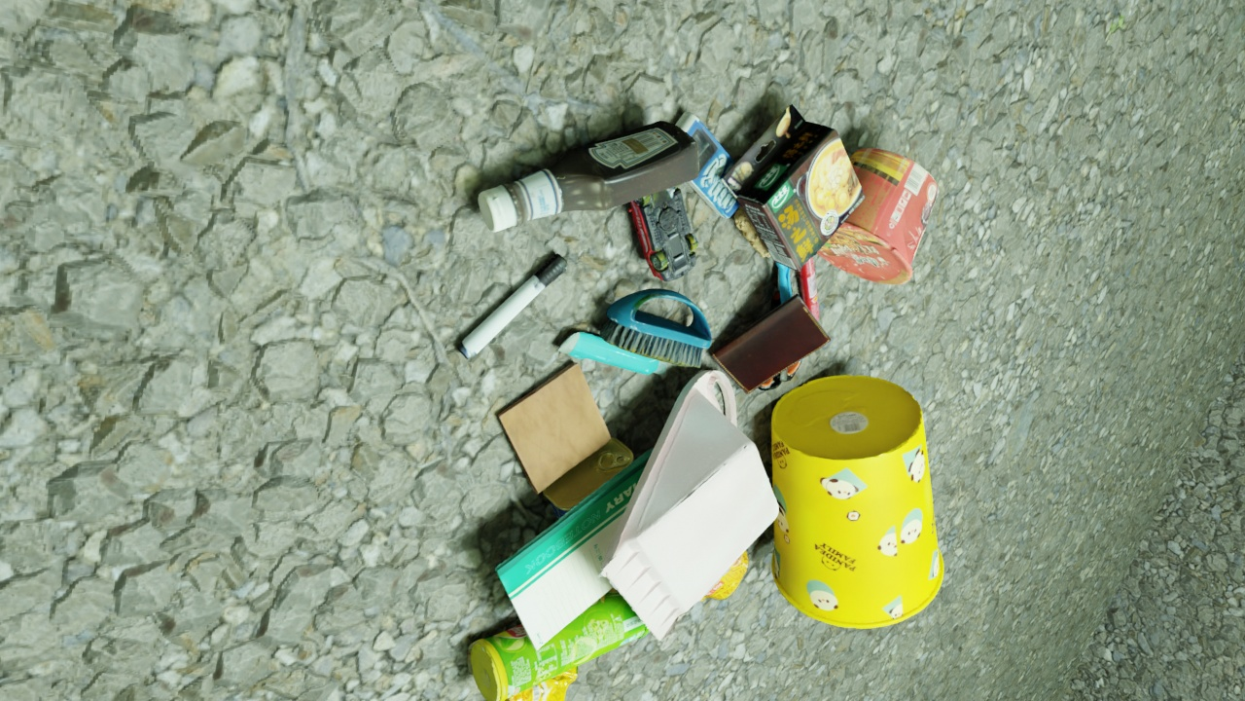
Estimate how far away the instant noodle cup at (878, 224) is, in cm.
101.9
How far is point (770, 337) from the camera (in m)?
1.03
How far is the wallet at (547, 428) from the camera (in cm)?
92.3
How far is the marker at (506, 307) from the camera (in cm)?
82.7
